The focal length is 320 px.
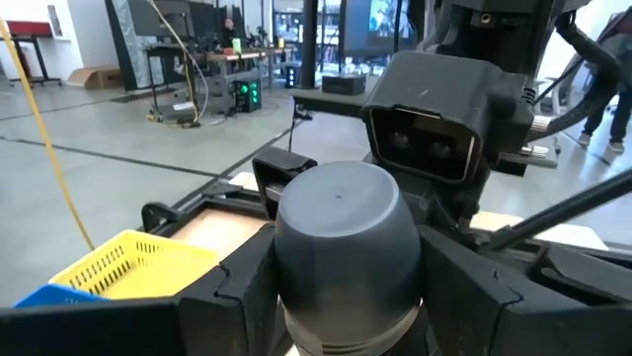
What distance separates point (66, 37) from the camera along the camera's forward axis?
5.305 metres

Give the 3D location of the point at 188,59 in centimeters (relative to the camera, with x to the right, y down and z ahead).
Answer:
(-179.0, -166.1, 435.7)

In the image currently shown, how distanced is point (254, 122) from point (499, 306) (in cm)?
450.0

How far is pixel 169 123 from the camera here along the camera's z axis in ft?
13.662

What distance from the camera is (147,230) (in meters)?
0.561

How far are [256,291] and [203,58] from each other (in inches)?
195.16

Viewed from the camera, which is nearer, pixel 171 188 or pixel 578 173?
pixel 171 188

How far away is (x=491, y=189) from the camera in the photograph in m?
2.511

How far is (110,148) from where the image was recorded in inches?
128.67

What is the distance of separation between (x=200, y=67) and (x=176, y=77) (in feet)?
1.765

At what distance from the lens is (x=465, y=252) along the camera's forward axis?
8.2 cm

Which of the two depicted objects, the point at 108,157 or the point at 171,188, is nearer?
the point at 171,188

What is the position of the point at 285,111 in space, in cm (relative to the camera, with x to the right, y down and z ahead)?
(-50.7, -107.7, 494.0)

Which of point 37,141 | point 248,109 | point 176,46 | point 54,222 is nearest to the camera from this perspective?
point 54,222

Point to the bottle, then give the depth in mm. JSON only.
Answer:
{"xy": [338, 248], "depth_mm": 73}

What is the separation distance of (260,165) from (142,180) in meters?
2.870

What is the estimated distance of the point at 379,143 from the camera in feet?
0.520

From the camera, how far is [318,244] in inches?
2.91
